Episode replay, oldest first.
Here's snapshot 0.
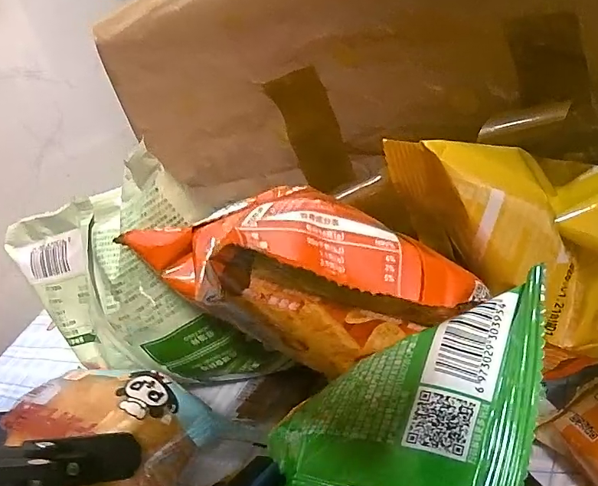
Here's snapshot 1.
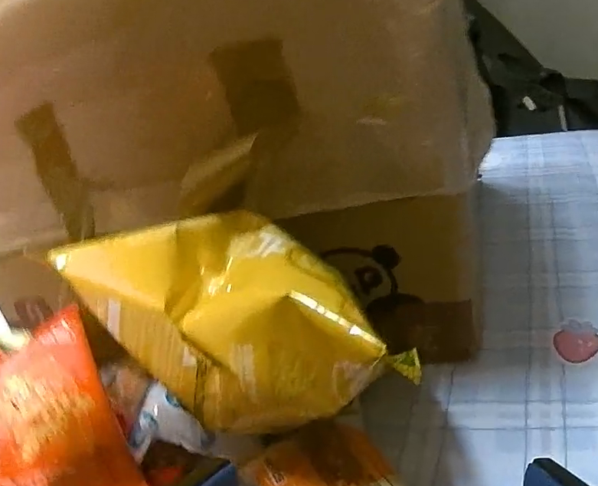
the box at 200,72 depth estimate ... 9 inches.
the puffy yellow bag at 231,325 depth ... 6 inches.
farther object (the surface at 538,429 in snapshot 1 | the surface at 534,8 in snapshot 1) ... The surface at 534,8 in snapshot 1.
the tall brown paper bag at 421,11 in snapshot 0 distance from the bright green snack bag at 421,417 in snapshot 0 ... 7 inches.
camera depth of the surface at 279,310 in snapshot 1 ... 6 inches.
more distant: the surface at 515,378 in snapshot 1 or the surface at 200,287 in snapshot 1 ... The surface at 515,378 in snapshot 1.
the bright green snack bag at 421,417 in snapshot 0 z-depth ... 4 inches.
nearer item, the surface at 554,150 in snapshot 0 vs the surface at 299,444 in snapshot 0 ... The surface at 299,444 in snapshot 0.
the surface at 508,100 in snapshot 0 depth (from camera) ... 9 inches.
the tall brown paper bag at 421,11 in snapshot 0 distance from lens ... 8 inches.
